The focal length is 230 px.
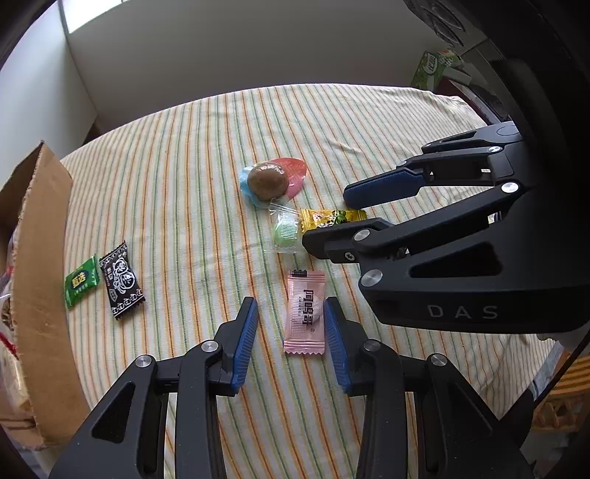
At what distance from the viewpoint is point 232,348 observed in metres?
0.078

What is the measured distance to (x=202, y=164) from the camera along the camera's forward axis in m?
0.161

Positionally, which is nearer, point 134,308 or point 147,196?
point 134,308

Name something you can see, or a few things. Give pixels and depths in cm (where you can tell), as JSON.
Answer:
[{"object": "green packet", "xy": [81, 282]}, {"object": "pink candy", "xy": [305, 313], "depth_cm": 12.1}, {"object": "striped bench", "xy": [184, 184], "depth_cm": 15.3}, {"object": "black packet", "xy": [121, 283], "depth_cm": 11.3}, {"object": "cardboard box", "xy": [40, 258]}]

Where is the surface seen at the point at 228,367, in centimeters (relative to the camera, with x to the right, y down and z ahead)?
(-2.2, 4.4, 7.0)

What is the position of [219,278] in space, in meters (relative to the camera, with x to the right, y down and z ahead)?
(-0.042, 0.020, 0.128)

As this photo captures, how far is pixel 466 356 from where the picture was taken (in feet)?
0.365

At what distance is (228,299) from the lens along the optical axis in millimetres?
123

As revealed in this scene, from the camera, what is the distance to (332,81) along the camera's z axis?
0.591 meters

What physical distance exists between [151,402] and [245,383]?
63 millimetres

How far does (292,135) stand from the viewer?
7.12 inches

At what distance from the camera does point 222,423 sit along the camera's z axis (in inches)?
3.61

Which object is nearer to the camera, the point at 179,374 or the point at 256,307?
the point at 179,374

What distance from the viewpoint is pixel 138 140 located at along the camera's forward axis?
0.563 ft

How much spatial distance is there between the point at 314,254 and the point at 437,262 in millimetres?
82

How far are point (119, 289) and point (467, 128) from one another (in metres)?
0.430

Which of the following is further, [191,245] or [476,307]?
[191,245]

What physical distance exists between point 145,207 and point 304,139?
0.141m
